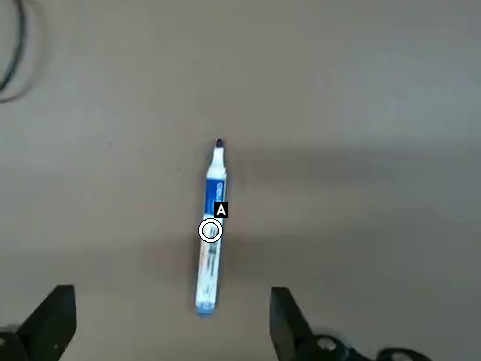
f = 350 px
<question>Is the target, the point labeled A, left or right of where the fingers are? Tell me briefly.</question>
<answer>I'm going with right.</answer>
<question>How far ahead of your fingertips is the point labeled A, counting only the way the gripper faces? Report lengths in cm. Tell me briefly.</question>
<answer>Approx. 11.3 cm.</answer>
